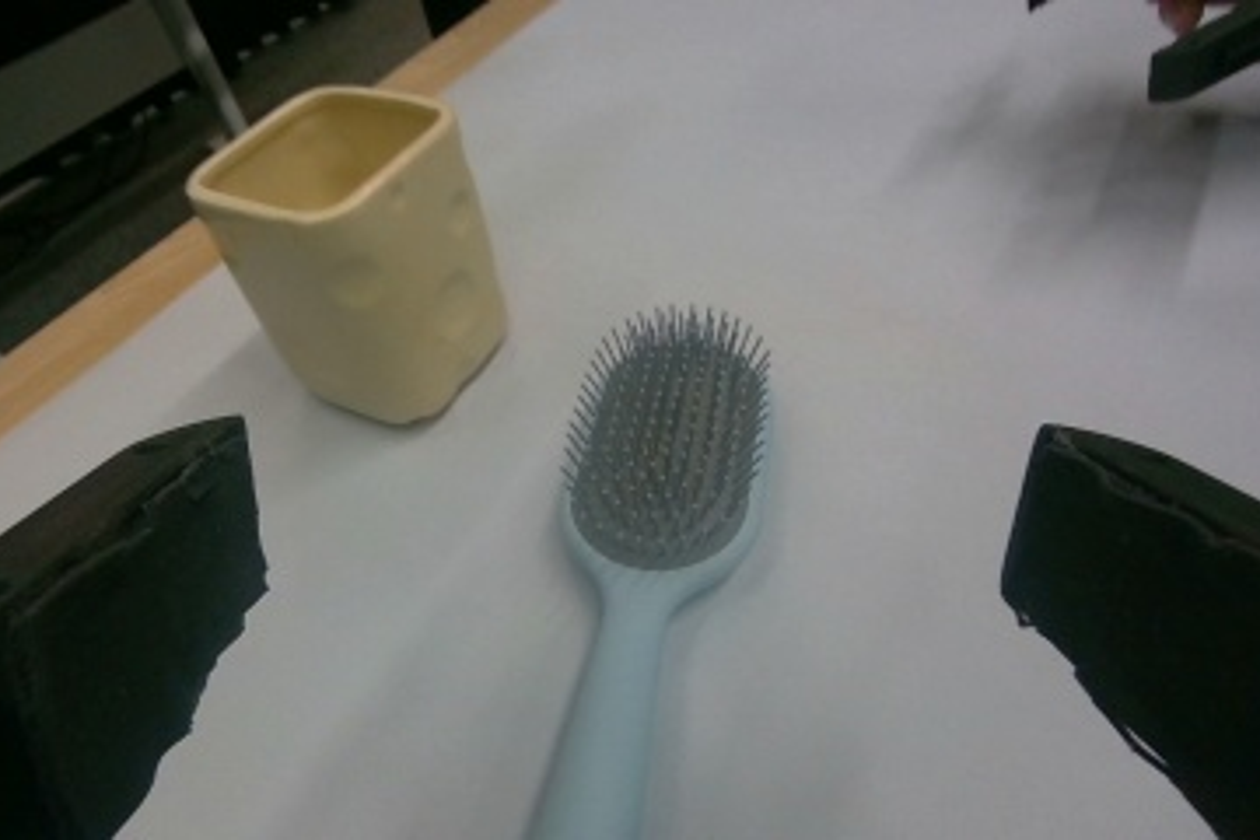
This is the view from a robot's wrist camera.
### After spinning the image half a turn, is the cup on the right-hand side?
Yes.

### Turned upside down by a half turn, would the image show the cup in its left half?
No.

